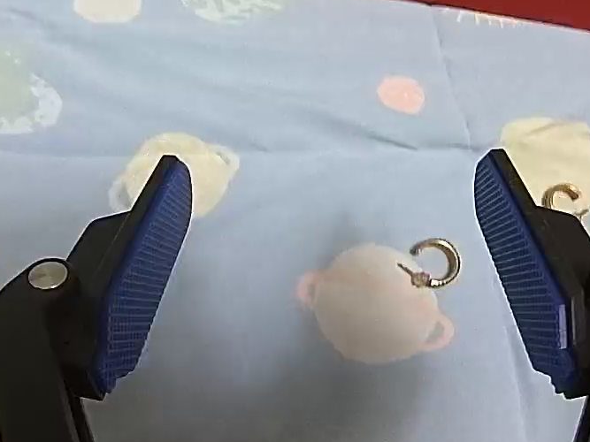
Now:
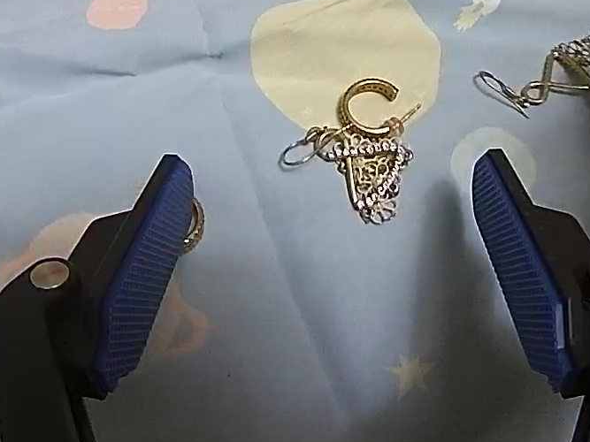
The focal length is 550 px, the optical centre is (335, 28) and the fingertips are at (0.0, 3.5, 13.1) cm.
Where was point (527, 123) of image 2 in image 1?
out of view
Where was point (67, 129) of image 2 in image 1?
[364, 181]
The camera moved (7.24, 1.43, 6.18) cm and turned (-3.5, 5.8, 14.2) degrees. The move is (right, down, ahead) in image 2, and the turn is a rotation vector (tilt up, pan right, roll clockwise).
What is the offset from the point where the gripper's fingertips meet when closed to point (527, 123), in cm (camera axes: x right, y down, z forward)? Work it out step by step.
Same point in image 1: out of view, so can't triangulate
Depth by eye: about 14.8 cm
Right of the camera: about 5.5 cm
Down from the camera: about 2.7 cm
Offset = (right, down, depth) - fingertips = (5.5, 2.7, 14.8) - (0.0, 3.5, 13.1) = (5.5, -0.8, 1.7) cm
Would closing now pinch that exact spot? no
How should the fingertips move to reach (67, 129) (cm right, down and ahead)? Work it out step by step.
Same point in image 1: (364, 181)
Lens distortion: too large to triangulate
Depth by eye: about 12.9 cm
Right of the camera: about -7.0 cm
Down from the camera: about 2.6 cm
Offset = (right, down, depth) - fingertips = (-7.0, 2.6, 12.9) - (0.0, 3.5, 13.1) = (-7.0, -0.9, -0.2) cm
Would closing now pinch that exact spot? no
